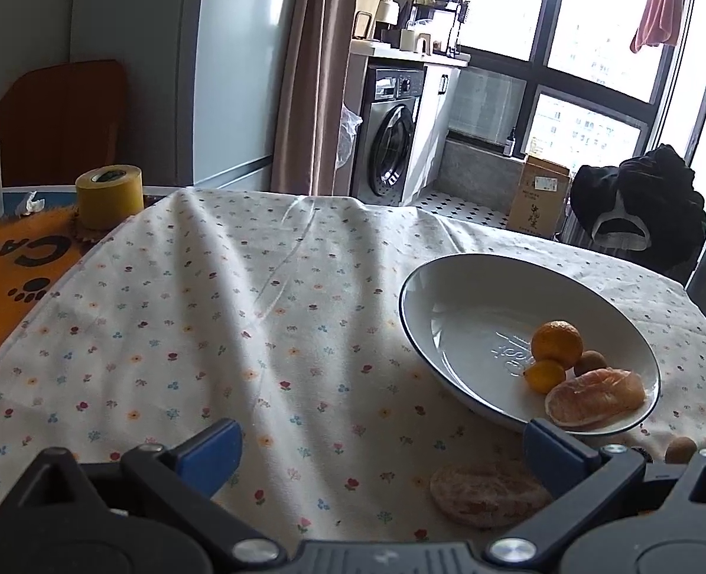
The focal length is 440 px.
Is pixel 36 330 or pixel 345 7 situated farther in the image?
pixel 345 7

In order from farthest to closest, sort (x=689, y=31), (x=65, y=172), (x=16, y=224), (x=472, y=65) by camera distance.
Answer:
(x=472, y=65)
(x=689, y=31)
(x=65, y=172)
(x=16, y=224)

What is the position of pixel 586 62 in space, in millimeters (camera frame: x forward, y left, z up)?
(2146, -1381, 1402)

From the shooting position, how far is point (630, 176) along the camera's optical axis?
103.9cm

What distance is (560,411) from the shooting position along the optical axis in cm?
25.1

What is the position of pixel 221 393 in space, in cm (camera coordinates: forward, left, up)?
(25.0, 8.0, -6.3)

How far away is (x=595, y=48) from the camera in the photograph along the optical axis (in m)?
2.072

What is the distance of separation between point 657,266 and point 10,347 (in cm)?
136.6

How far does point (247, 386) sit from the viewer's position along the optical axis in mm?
246

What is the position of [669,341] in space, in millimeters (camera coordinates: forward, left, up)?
(363, -323, -51)

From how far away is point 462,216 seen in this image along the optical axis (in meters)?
2.502

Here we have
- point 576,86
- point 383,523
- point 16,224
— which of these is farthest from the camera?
point 576,86

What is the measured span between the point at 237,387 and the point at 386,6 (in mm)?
2096

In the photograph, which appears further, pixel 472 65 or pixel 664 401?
pixel 472 65

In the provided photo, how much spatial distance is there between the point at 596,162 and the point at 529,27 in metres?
0.965

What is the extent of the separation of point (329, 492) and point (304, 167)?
3.695 feet

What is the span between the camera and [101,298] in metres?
0.311

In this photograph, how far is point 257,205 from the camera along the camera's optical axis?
1.638ft

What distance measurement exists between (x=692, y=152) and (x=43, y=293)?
7.016 feet

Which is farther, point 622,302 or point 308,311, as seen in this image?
point 622,302

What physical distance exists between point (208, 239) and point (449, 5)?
2.633 m

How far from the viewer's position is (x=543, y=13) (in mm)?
2112

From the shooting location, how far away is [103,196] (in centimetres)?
40.3
